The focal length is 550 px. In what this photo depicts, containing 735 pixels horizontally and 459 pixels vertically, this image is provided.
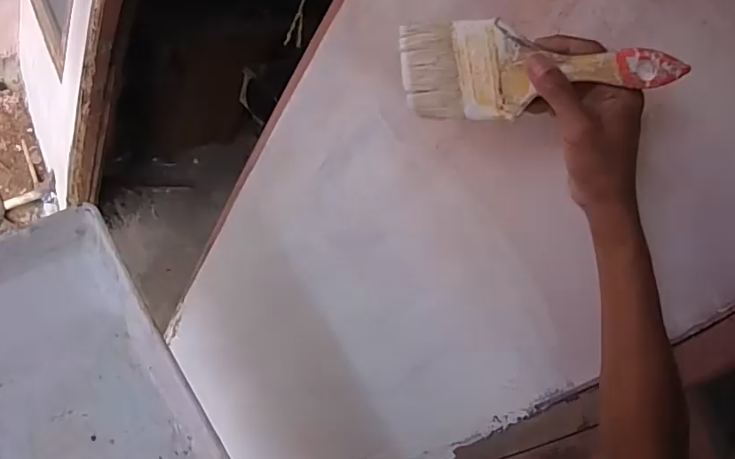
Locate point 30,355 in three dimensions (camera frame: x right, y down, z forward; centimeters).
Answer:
(-30.1, 11.3, 41.6)

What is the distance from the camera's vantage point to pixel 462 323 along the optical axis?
62.2 cm

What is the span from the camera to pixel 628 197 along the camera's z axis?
0.34 m

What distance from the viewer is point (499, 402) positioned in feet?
1.99

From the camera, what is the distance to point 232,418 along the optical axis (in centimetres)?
116.6

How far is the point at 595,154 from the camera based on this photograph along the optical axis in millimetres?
328

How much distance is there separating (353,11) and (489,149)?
23.2 centimetres

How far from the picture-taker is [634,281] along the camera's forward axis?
0.34 meters

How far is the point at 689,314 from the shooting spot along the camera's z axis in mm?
418

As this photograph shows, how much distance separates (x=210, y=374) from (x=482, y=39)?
106.2 centimetres

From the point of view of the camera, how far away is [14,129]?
207.7 centimetres

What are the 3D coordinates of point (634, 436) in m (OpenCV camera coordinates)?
(0.200, 0.145, 0.343)

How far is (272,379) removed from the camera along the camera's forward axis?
3.241 feet

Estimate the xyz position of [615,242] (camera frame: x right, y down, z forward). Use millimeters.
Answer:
(168, 7, 340)
